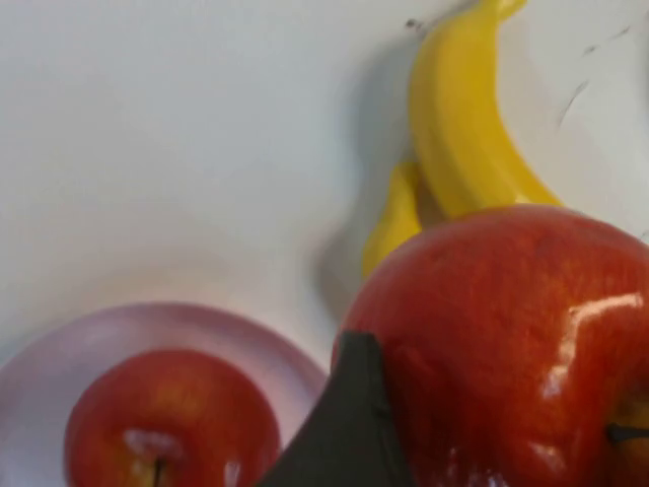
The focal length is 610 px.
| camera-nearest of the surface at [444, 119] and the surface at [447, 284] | surface at [447, 284] |
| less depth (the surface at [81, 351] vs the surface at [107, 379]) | surface at [107, 379] |
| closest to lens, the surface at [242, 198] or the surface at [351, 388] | surface at [351, 388] |
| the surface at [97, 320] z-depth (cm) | 27.7 |
